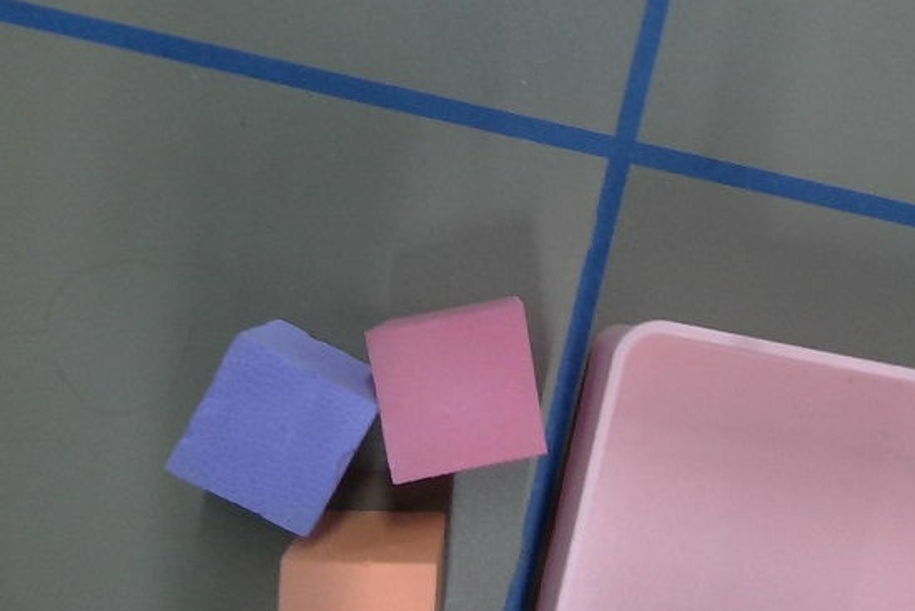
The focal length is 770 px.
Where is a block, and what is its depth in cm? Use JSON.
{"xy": [278, 425], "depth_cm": 28.9}
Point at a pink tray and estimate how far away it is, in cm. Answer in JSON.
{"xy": [807, 538], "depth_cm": 36.5}
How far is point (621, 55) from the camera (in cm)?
34.0
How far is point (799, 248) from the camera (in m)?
0.35
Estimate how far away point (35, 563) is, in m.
0.35
